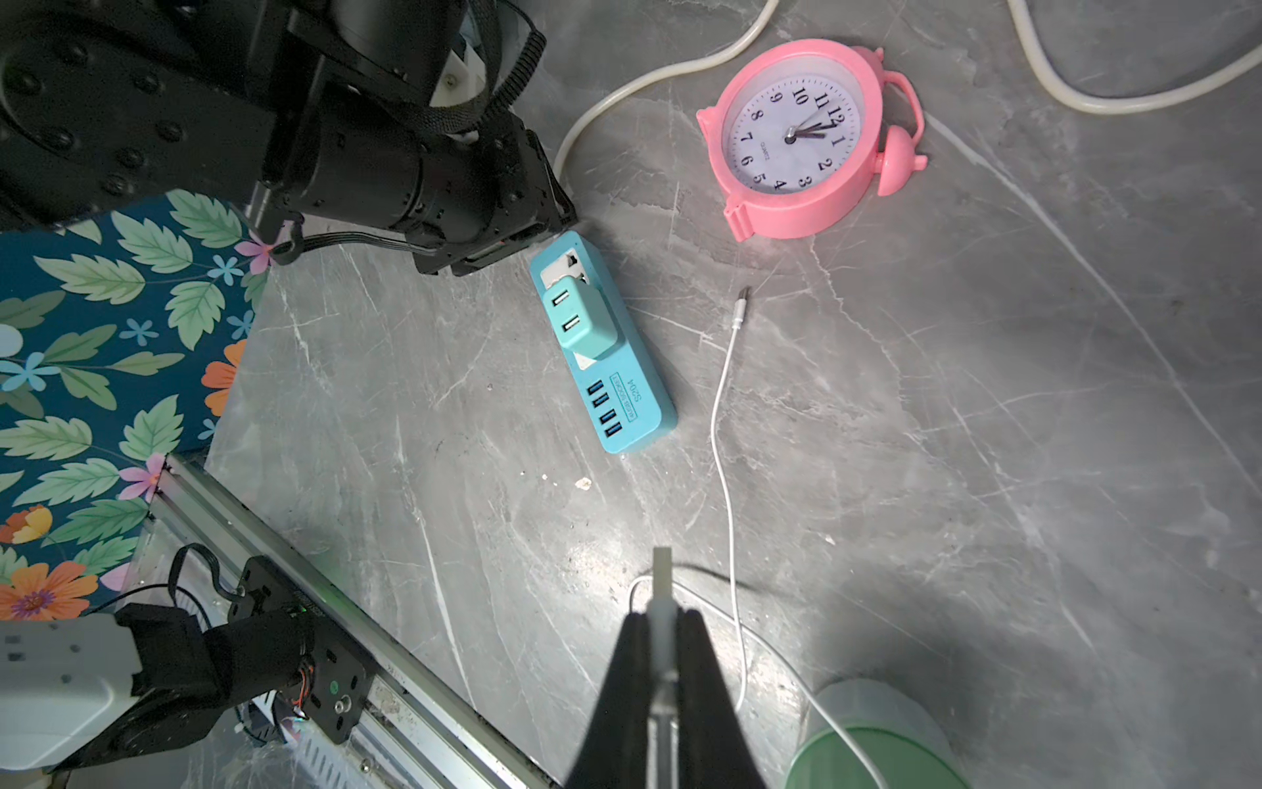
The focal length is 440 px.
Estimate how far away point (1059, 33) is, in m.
0.260
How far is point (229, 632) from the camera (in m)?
0.374
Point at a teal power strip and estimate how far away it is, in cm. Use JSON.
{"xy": [624, 396], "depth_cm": 30.3}
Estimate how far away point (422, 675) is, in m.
0.375
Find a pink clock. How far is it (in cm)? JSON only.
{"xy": [791, 127], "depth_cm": 27.5}
